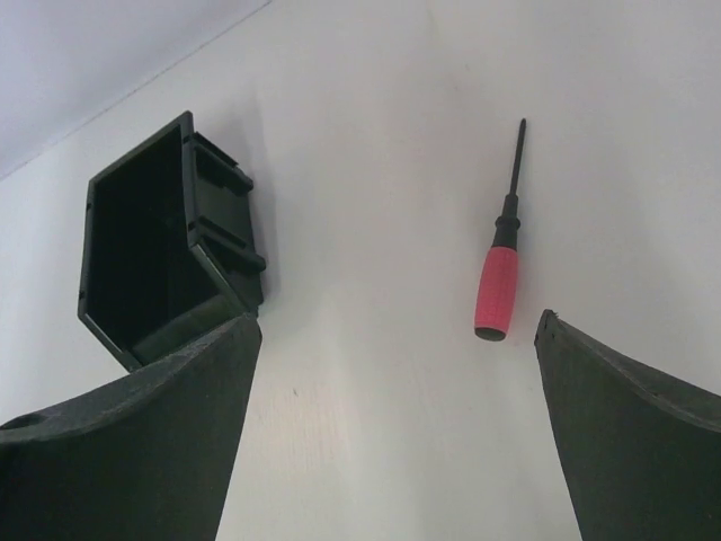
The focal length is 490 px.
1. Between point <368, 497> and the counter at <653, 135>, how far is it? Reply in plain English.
26.6 centimeters
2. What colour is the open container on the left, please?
The open container is black.
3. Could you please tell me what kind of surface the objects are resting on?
A plain, pale flat surface
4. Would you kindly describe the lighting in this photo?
Soft and fairly even, with faint shadows
